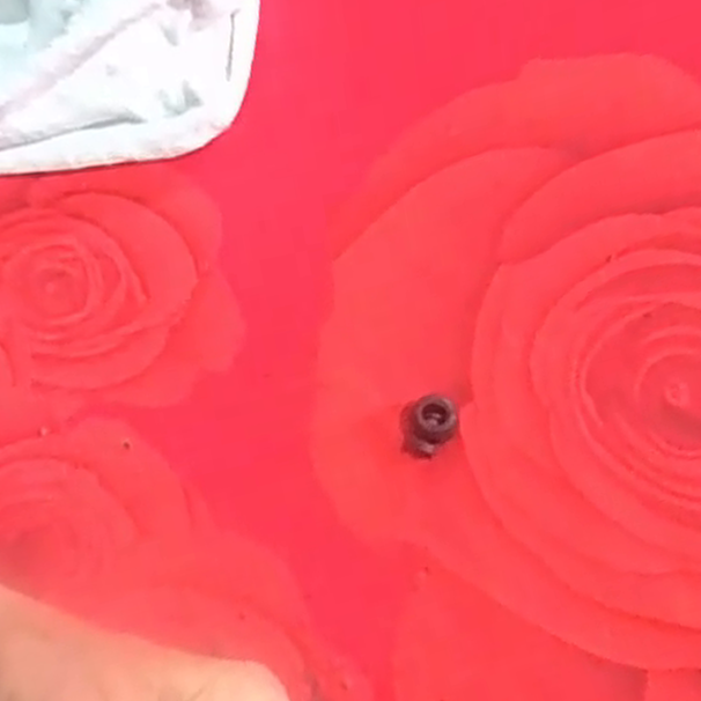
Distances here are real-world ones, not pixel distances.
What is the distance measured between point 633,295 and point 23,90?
21.1 centimetres

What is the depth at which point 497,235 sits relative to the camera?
321mm

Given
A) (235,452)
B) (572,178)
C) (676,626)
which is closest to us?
(676,626)

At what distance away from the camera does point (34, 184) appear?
1.114 ft

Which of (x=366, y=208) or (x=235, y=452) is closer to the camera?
(x=235, y=452)

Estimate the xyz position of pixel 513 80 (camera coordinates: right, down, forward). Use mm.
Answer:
(60, -99, 345)

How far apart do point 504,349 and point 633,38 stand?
135 millimetres

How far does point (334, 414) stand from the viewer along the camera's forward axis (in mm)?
296

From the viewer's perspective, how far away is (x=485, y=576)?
27.3cm

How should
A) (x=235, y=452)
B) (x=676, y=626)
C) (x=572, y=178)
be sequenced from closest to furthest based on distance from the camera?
(x=676, y=626) → (x=235, y=452) → (x=572, y=178)

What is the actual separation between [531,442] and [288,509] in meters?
0.08

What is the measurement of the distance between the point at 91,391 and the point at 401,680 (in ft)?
0.44

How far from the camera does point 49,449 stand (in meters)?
0.30

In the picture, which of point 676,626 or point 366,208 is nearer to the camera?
point 676,626

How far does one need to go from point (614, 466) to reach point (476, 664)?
0.08 m

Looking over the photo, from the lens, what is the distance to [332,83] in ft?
1.15

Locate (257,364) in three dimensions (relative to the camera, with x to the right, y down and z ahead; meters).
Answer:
(-0.030, 0.005, 0.307)

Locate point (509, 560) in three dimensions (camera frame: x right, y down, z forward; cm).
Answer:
(4.9, 6.4, 27.5)

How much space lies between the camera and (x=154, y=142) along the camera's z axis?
1.113 ft

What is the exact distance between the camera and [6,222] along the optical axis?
332 millimetres

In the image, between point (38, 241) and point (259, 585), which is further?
point (38, 241)

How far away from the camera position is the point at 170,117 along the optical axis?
33.9 cm

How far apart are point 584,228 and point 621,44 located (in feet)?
0.25
